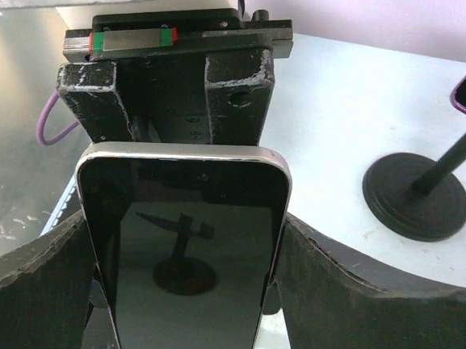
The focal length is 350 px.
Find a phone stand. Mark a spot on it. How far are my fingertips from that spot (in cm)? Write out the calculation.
Where the fingertips would meet: at (185, 215), depth ≈ 14.9 cm
Phone stand: at (413, 191), depth ≈ 39.5 cm
Ahead = object depth − fingertip depth = 39.5 − 14.9 = 24.6 cm
Right of the fingertips ≈ 26.1 cm
Down from the fingertips ≈ 0.2 cm
Distance = √(ahead² + right² + down²) = √(24.6² + 26.1² + 0.2²) = 35.9 cm
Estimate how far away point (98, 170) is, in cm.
10.9
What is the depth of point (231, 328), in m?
0.156
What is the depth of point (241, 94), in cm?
11.3
